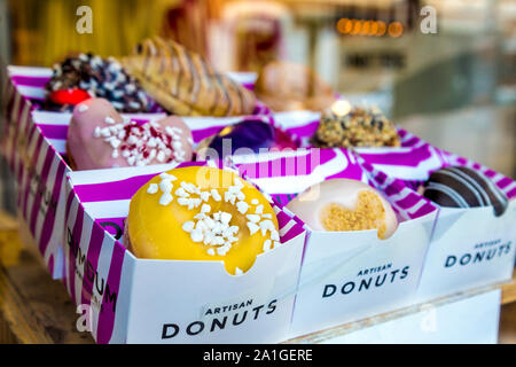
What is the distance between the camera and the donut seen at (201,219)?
~50.3 cm.
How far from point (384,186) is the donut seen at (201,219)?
~20.4 cm.
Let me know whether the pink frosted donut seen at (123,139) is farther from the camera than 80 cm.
No.
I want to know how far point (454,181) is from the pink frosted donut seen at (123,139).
~26.2 cm.
